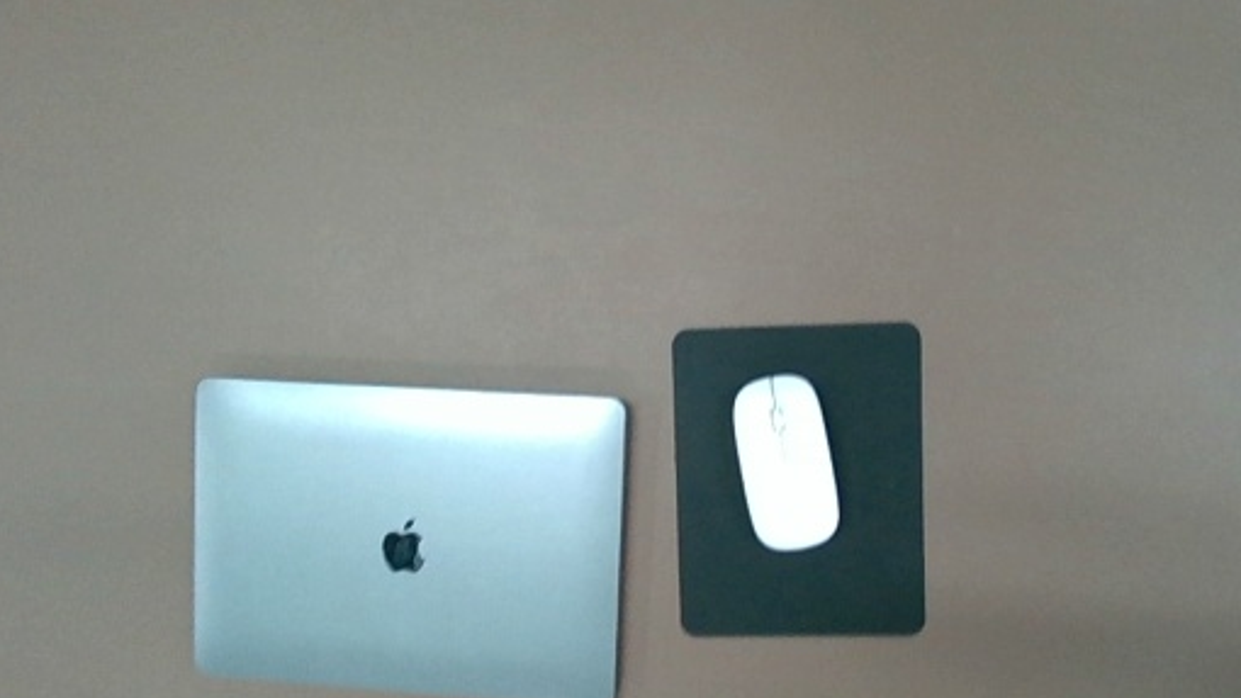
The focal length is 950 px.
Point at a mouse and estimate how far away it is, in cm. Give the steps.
Location: (777, 412)
Edges: (771, 376), (800, 551)
Apparent size = √((800 − 771)² + (551 − 376)²) = 177 px
Physical size ≈ 11.6 cm
Distance from the camera = focal length × physical size ÷ apparent size = 950 × 11.6 ÷ 177 = 62.3 cm
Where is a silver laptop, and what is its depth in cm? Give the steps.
Location: (410, 541)
Edges: (195, 532), (618, 552)
Apparent size = √((618 − 195)² + (552 − 532)²) = 423 px
Physical size ≈ 30.4 cm
Distance from the camera = focal length × physical size ÷ apparent size = 950 × 30.4 ÷ 423 = 68.3 cm
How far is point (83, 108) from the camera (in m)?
0.656
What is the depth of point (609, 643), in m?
0.641
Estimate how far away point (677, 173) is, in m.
0.627
